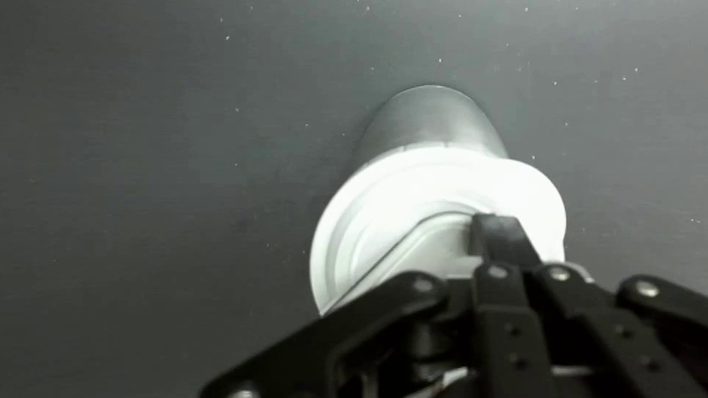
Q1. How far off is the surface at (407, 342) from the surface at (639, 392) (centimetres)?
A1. around 5.2 cm

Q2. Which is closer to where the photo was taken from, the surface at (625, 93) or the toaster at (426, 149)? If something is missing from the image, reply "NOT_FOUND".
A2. NOT_FOUND

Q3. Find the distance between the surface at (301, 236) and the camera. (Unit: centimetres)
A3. around 44.1 cm

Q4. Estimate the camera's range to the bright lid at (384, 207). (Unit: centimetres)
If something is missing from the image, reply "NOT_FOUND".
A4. around 17.3 cm

